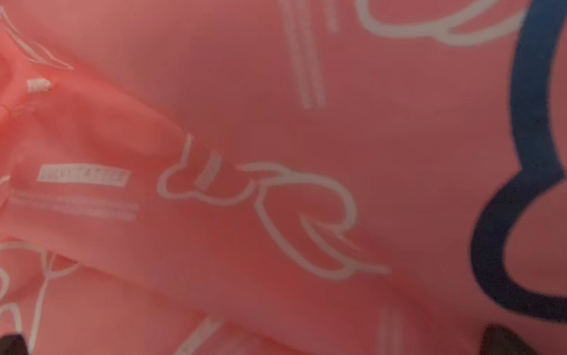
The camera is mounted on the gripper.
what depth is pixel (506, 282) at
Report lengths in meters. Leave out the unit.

0.101

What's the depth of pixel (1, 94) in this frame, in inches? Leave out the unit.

6.8

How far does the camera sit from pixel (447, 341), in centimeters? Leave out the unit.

11.2

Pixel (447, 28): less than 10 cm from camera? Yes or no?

yes

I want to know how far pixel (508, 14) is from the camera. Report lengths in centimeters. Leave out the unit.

7.7

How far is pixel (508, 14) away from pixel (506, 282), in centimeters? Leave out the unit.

5.0

